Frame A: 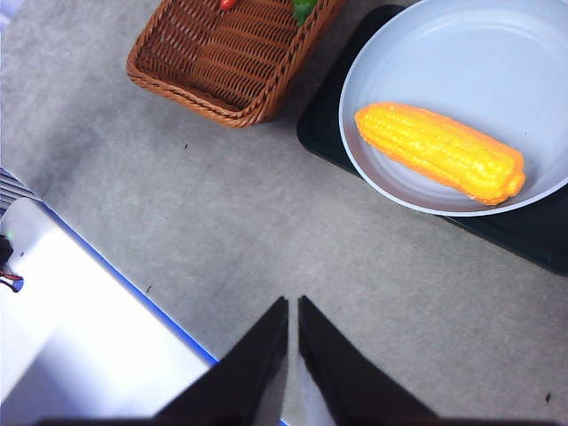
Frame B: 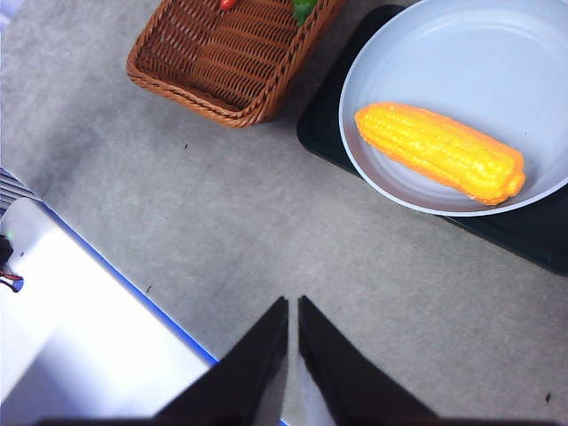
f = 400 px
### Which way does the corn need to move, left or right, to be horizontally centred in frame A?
Left

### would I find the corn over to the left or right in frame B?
Right

